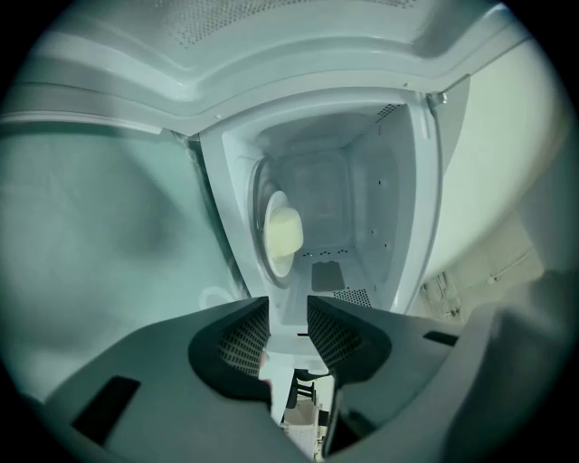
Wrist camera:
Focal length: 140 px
Please report the distance between the lens and the dish @ (282, 234). Use cm. Reply in plain English.
The estimated depth of the dish @ (282, 234) from the camera is 17.6cm.
Camera-to-point (295, 276) range (cm)? Reply in plain English.
Relative to the camera, point (295, 276) sits at a depth of 31.9cm.
Which of point (348, 112) or point (194, 117) is the shorter distance from the camera? Reply in plain English.
Checking point (348, 112) against point (194, 117), the one with less depth is point (194, 117).
Estimate the distance from the camera to point (170, 158). Use cm. Reply in plain English.
Point (170, 158) has a depth from the camera of 9.8cm.
